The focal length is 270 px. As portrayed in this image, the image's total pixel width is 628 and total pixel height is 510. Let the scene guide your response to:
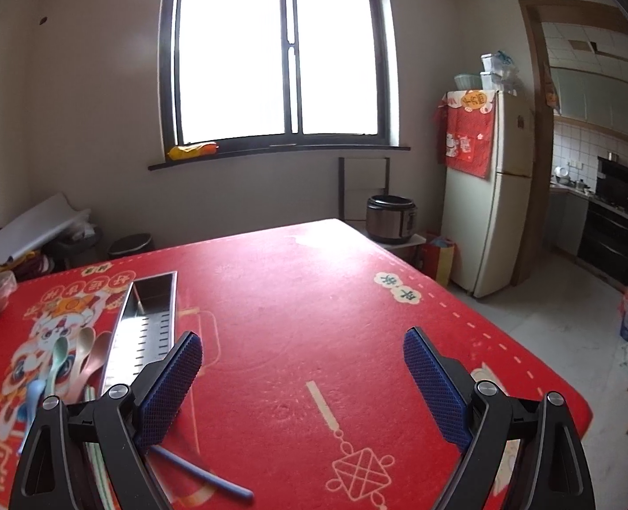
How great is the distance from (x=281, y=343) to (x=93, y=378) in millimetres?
272

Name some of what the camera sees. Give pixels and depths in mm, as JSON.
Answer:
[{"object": "tray", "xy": [146, 322], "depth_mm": 372}, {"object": "rice cooker", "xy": [391, 218], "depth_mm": 1328}, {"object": "fridge", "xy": [488, 190], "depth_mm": 1376}]

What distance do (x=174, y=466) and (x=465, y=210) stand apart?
6.156ft

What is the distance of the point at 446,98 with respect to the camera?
1.486 metres

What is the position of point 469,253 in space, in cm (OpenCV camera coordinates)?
(104.0, -1.6, 161.3)

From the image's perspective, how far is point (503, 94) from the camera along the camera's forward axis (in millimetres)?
1066

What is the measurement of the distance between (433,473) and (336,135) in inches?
67.03

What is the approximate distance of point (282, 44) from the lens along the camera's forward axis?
123.0 cm

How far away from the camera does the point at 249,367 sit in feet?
1.001

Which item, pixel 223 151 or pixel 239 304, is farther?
pixel 223 151

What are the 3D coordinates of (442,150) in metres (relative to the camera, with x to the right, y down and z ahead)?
(0.905, -0.731, 1.662)

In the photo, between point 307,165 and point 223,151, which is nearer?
point 223,151

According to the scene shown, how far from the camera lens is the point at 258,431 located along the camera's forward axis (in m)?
0.223

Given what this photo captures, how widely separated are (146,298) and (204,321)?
0.503 ft

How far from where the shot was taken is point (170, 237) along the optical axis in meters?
1.289

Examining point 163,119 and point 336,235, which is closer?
point 336,235

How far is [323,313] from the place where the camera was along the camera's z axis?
40.3 centimetres

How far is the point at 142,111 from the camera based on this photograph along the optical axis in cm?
101.3
